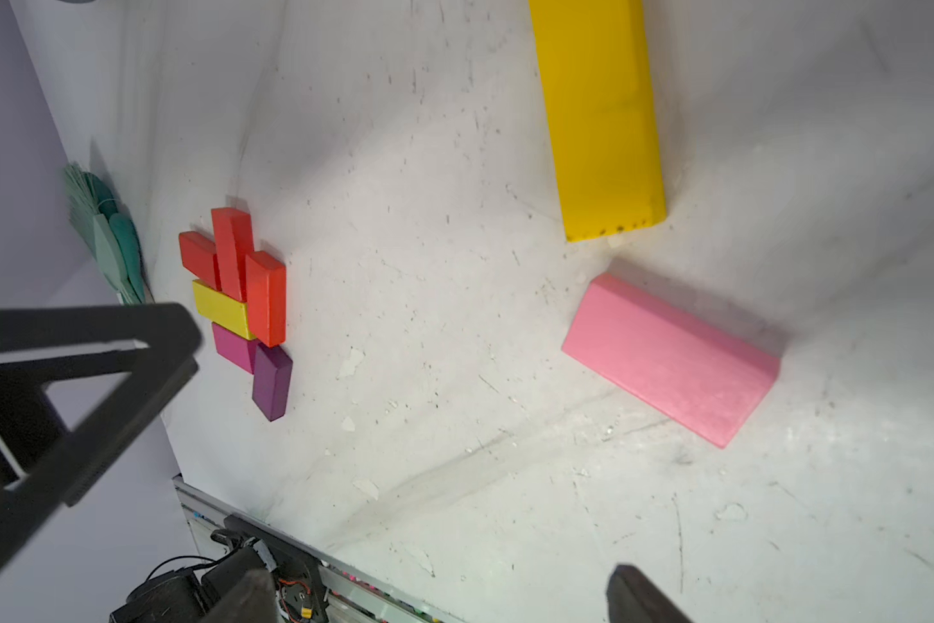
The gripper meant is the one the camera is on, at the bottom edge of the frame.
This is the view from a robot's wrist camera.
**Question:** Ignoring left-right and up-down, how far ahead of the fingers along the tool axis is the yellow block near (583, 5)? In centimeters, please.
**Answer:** 9.6 cm.

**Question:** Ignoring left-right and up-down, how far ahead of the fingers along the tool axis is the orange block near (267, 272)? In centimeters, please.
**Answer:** 22.0 cm.

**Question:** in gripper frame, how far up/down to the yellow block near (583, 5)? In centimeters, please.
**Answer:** Up by 11.5 cm.

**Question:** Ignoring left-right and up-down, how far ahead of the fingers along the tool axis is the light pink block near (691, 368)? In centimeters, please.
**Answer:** 6.0 cm.

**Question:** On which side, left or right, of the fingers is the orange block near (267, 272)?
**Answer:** Left.

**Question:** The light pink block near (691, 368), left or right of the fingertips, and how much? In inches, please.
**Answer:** Right by 3.2 in.

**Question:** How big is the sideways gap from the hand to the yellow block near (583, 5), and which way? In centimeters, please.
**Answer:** Right by 4.3 cm.

